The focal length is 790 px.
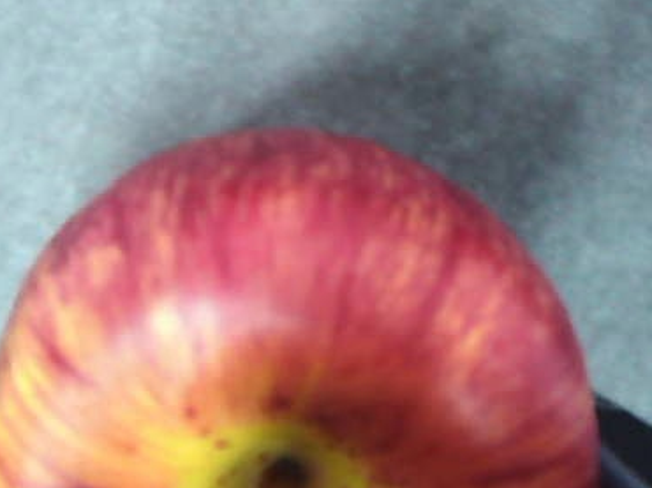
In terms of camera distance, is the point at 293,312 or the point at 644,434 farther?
the point at 644,434

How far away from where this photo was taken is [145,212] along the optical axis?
7.6 centimetres

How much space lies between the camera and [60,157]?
0.450 ft

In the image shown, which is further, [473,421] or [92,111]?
[92,111]

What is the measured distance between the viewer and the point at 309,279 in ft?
0.237

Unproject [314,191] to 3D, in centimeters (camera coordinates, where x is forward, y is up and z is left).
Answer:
(7.6, 0.5, 0.1)

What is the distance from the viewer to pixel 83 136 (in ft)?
0.447

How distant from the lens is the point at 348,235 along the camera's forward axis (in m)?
0.074

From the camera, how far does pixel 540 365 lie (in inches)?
3.08

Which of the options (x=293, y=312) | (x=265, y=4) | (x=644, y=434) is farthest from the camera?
(x=265, y=4)

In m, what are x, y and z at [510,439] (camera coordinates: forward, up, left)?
(0.077, -0.018, -0.017)

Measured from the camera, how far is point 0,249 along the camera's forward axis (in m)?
0.140

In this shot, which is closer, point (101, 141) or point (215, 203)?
point (215, 203)

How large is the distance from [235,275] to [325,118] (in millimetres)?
69

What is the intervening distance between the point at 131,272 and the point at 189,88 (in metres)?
0.069

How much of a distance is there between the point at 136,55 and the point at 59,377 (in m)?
0.076

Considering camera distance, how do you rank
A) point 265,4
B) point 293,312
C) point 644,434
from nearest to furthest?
point 293,312 < point 644,434 < point 265,4

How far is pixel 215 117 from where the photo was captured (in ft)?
0.446

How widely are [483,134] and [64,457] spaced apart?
0.090 m

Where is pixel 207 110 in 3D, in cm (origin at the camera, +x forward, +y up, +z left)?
(13.6, 2.3, 2.1)

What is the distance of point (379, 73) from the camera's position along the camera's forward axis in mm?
135
